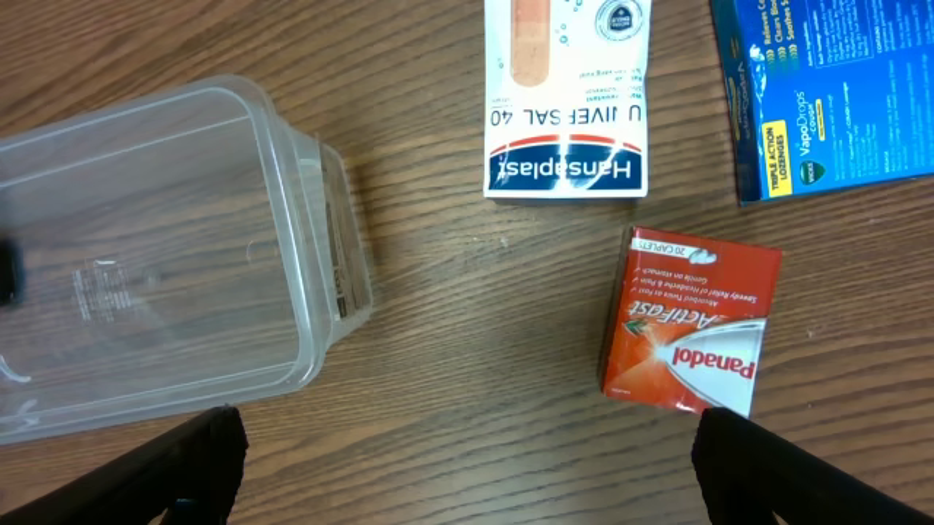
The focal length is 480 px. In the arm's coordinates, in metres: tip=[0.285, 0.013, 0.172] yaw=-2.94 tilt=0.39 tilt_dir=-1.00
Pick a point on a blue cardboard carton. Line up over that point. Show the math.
Blue cardboard carton: at (825, 57)
Going straight down, the gripper lands at: (510, 298)
Error right in the image ≈ 0.143 m
Error up in the image ≈ 0.120 m
Image right, in the arm's axes = (cos(yaw), sin(yaw)) = (cos(-2.94), sin(-2.94)) = (-0.980, -0.200)
Image up, in the arm's axes = (-sin(yaw), cos(yaw)) = (0.200, -0.980)
Move = error right × image right + error up × image up = 0.143 × (-0.980, -0.200) + 0.120 × (0.200, -0.980) = (-0.116, -0.146) m
Goal = tip + move = (0.285, 0.013) + (-0.116, -0.146) = (0.169, -0.133) m
Distance to move = √((-0.116)² + (-0.146)²) = 0.186 m
Lined up before the move (within 0.02 m)? 0.186 ≥ 0.02, so no
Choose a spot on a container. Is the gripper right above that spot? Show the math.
Container: at (180, 220)
Going straight down, the gripper lands at: (510, 298)
Error right in the image ≈ -0.218 m
Error up in the image ≈ 0.044 m
Image right, in the arm's axes = (cos(yaw), sin(yaw)) = (cos(-2.94), sin(-2.94)) = (-0.980, -0.200)
Image up, in the arm's axes = (-sin(yaw), cos(yaw)) = (0.200, -0.980)
Move = error right × image right + error up × image up = -0.218 × (-0.980, -0.200) + 0.044 × (0.200, -0.980) = (0.222, 0.000) m
Goal = tip + move = (0.285, 0.013) + (0.222, 0.000) = (0.507, 0.013) m
Distance to move = √(0.222² + 0.000²) = 0.222 m
Lined up (within 0.02 m)? 0.222 ≥ 0.02, so no
